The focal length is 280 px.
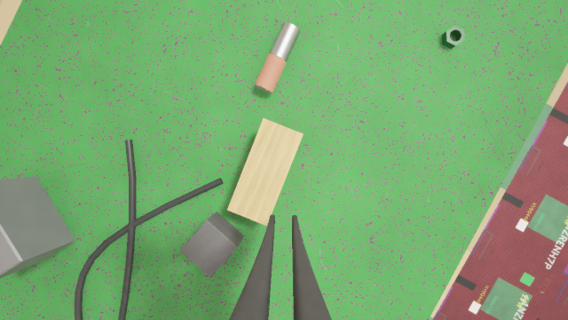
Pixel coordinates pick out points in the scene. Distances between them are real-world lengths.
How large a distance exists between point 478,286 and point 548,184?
18.99 inches

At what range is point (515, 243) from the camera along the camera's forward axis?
1.114 m

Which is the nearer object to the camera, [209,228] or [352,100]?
[209,228]

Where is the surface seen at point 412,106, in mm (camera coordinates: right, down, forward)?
(97, -41, 215)

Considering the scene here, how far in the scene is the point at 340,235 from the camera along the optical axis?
21.8cm

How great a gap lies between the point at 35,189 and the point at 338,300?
0.806ft

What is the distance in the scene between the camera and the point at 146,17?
8.65 inches

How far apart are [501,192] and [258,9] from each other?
0.759 ft

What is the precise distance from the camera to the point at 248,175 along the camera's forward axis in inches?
7.33

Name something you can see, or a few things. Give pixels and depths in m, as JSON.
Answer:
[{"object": "block", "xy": [264, 172], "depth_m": 0.186}, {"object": "nut", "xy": [456, 33], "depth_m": 0.211}, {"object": "cube", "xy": [212, 244], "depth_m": 0.192}, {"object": "battery", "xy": [277, 58], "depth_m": 0.203}]

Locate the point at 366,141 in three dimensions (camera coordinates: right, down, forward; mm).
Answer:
(63, -14, 217)

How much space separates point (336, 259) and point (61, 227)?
0.697ft

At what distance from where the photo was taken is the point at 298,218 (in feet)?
0.719

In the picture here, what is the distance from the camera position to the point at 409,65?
0.706 ft

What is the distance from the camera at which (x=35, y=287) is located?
0.739ft

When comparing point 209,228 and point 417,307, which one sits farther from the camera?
point 417,307

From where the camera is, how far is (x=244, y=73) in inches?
8.60
